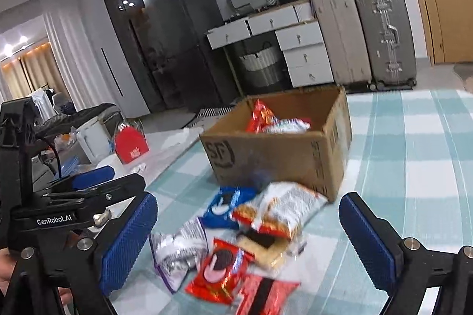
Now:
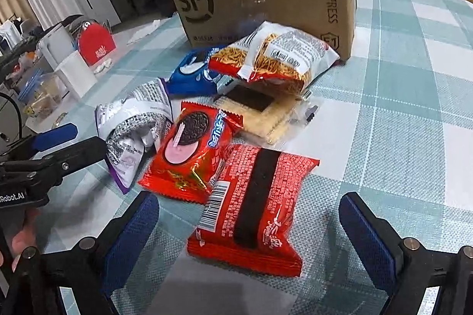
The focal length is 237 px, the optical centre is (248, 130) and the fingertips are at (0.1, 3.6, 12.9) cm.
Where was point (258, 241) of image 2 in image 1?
out of view
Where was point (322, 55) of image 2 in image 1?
[312, 205]
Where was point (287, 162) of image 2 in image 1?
[278, 286]
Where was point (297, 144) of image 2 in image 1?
[288, 272]
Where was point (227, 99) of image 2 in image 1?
[245, 237]
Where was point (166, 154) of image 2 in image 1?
[205, 275]
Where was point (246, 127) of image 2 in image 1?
[257, 259]
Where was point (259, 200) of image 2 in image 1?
[260, 307]
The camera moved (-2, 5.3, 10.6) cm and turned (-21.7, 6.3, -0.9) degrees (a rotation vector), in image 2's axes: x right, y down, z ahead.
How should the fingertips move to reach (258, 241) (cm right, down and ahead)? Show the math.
In image 1: out of view, so can't triangulate
Depth ~ 11.5 cm
Right of the camera ~ 0.5 cm
Down from the camera ~ 5.9 cm
Offset = (right, down, depth) - fingertips = (0.5, 5.9, 11.5) - (0.1, 3.6, 12.9) = (0.4, 2.3, -1.4) cm
Between the fingers? no
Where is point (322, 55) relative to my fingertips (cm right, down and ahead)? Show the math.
In image 1: (312, 205)
Lens distortion: too large to triangulate
Depth ~ 20.1 cm
Right of the camera ~ 6.8 cm
Down from the camera ~ -6.9 cm
Offset = (right, down, depth) - fingertips = (6.8, -6.9, 20.1) - (0.1, 3.6, 12.9) = (6.7, -10.5, 7.2) cm
Between the fingers? no
